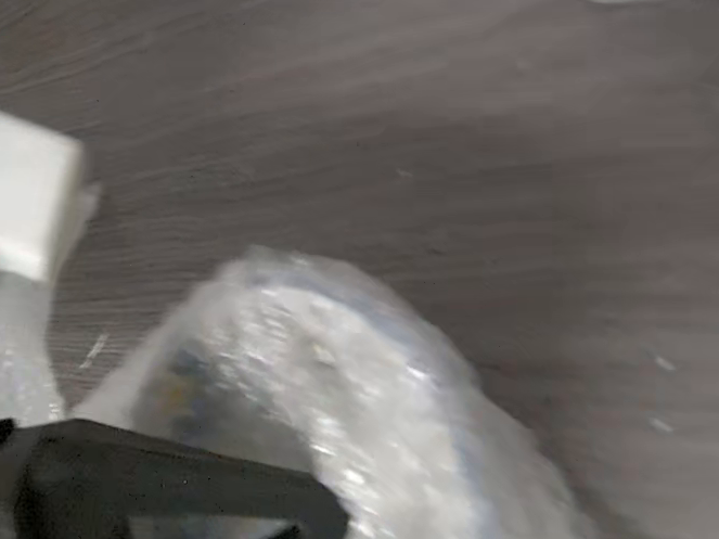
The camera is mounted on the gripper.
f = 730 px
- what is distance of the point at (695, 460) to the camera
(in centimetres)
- The depth is 16.9 centimetres.
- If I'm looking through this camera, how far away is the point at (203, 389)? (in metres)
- I'd estimate 0.196 metres.
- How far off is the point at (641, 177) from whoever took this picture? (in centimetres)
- Roughly 18.2 centimetres from the viewpoint.
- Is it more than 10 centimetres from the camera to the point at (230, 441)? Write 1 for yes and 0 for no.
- 1
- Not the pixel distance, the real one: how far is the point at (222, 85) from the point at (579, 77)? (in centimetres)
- Just about 13.8 centimetres.
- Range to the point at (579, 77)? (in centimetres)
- It's roughly 19.4 centimetres from the lens.
